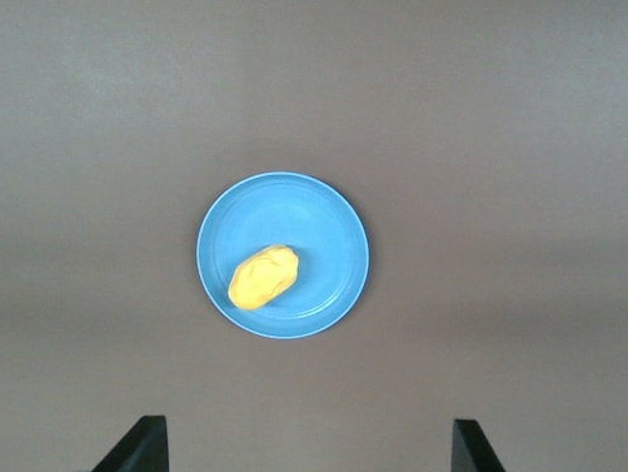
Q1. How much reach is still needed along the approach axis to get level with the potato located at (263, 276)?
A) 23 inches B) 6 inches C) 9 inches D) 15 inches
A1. D

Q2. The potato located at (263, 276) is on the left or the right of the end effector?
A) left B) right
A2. A

